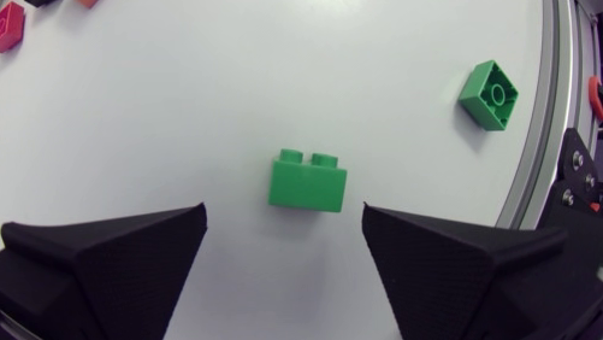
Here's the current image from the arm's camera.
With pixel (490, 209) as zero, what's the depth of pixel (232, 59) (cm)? -2.9
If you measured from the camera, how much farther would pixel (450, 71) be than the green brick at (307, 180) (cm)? 3.4
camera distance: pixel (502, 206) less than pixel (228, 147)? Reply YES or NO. NO.
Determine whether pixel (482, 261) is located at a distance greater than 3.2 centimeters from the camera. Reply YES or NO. YES.
